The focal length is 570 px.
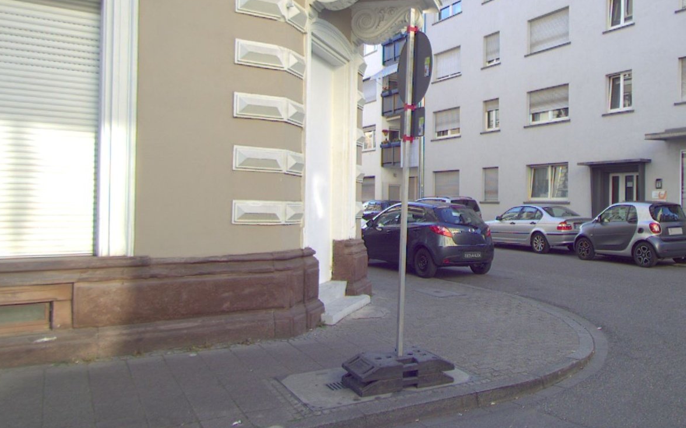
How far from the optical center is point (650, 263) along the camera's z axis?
12.6 meters

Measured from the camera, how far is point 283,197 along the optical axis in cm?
647

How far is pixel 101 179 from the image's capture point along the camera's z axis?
5.72 meters

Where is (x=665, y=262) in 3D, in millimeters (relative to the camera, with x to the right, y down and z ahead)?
(7669, 1137, 12827)

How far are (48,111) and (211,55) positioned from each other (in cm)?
155

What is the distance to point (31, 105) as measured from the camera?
18.6 feet

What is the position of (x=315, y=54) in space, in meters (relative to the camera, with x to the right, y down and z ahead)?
(-0.37, -2.10, 7.88)

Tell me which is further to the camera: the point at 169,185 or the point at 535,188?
the point at 535,188

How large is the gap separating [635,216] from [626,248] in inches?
32.0

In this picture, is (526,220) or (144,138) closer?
(144,138)

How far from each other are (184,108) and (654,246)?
1128 centimetres

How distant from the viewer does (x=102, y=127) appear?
225 inches

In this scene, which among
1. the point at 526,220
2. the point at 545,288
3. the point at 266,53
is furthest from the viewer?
the point at 526,220

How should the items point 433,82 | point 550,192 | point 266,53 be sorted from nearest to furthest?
point 266,53
point 550,192
point 433,82

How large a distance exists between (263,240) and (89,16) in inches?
106

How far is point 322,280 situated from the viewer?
8.14 meters

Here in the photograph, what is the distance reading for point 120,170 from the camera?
572 cm

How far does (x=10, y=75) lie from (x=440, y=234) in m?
7.41

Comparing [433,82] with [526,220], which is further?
[433,82]

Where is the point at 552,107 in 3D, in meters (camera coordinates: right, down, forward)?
(8.90, -4.34, 23.35)

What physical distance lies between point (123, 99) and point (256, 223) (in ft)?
5.63

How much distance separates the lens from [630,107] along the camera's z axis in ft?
57.0

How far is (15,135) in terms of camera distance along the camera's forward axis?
5604 millimetres
